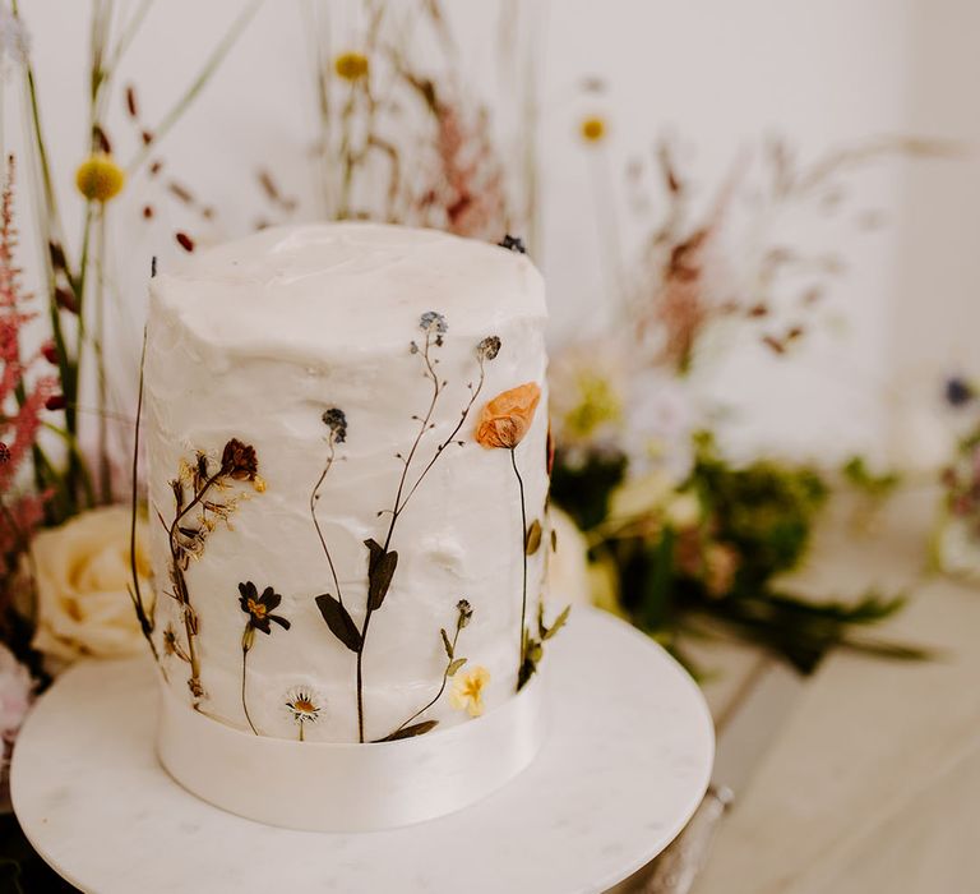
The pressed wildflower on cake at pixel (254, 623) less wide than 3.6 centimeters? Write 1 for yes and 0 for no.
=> 1
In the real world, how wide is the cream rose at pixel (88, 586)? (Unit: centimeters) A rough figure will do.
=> 7 centimeters
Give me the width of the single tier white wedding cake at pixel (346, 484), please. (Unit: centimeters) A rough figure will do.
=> 14 centimeters
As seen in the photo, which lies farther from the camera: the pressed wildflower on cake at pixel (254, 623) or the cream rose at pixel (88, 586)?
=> the cream rose
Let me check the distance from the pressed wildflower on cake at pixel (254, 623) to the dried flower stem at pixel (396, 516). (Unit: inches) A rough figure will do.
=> 3 inches
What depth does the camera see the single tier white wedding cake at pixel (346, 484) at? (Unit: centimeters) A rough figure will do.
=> 54 centimeters
